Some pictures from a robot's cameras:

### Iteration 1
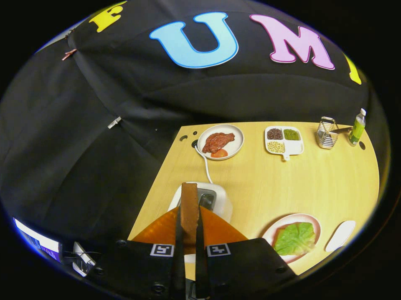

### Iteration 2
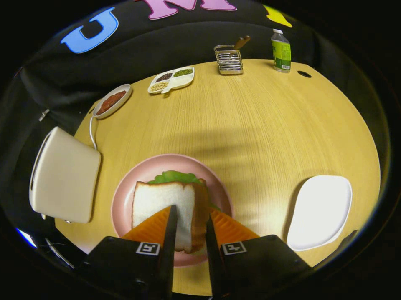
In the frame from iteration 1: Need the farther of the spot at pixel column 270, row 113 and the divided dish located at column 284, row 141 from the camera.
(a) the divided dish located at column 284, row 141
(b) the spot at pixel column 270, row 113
b
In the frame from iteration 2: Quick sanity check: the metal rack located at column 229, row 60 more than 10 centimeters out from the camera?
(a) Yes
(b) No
a
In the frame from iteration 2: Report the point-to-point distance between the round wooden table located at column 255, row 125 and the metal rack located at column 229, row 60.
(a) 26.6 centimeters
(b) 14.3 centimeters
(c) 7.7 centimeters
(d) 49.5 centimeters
a
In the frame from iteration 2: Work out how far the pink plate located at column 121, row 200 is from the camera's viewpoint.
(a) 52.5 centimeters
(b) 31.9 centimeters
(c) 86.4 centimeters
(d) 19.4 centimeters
d
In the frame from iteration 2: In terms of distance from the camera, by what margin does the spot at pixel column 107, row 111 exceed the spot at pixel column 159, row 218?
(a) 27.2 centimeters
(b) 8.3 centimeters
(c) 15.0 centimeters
a
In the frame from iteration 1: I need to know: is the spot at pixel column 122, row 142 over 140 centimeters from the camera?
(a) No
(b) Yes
a
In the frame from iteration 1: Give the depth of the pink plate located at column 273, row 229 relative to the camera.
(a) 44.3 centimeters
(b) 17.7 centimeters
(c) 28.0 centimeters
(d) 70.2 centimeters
c
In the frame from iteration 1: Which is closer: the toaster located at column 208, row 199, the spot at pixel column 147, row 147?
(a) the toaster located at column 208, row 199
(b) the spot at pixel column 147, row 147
a
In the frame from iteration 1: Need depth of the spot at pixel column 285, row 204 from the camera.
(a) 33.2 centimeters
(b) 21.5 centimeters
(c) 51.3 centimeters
a
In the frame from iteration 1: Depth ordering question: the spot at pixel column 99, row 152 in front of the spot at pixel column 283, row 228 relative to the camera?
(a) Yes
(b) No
b
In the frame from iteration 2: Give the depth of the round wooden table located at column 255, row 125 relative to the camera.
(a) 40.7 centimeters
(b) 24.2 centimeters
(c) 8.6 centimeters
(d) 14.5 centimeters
b
